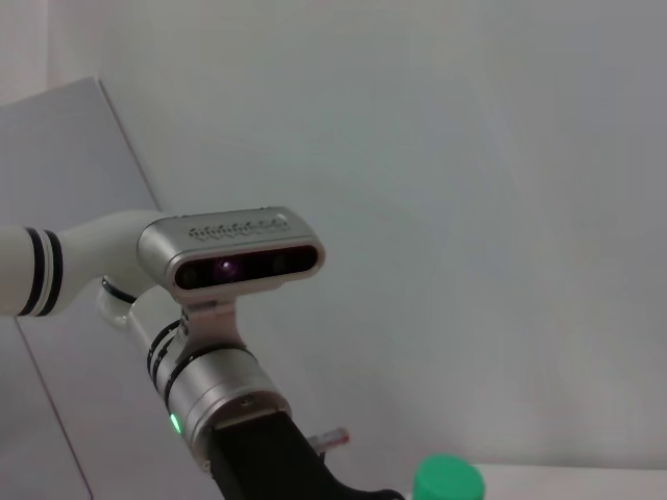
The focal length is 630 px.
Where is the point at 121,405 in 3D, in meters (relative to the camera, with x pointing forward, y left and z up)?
(1.325, 0.456, -0.322)

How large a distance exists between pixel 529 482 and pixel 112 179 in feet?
4.043

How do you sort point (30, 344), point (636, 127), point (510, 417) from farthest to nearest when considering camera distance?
point (30, 344) → point (510, 417) → point (636, 127)

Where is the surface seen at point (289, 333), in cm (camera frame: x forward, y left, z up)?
(117.5, 9.6, -15.4)

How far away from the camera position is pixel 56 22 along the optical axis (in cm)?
182.0

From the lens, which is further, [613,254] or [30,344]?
[30,344]

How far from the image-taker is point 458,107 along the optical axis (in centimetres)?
64.8

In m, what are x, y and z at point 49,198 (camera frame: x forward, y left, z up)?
(1.486, 0.679, 0.124)

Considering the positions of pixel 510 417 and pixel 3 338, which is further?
pixel 3 338

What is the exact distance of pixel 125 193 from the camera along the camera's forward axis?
1559 mm

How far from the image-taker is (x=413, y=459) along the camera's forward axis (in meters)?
0.953

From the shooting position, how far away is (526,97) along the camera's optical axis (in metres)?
0.577

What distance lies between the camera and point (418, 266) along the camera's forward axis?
0.791 m

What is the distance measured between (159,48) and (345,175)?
0.604 m

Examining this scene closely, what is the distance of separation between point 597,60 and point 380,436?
68.9cm

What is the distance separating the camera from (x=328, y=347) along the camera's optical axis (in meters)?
1.062

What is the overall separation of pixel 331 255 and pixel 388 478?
386 millimetres

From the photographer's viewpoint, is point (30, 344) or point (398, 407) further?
point (30, 344)

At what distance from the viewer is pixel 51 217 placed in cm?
147.5

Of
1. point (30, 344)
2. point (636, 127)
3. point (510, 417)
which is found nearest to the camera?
point (636, 127)

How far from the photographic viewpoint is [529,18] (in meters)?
0.546

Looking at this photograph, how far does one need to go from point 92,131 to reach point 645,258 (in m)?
1.386

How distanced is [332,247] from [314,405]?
383 millimetres
